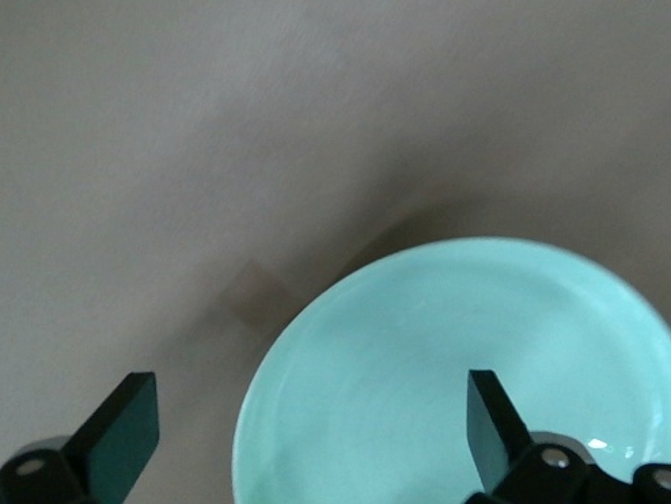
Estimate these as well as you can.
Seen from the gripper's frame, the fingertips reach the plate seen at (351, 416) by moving 0.013 m to the right, 0.035 m down and 0.044 m forward.
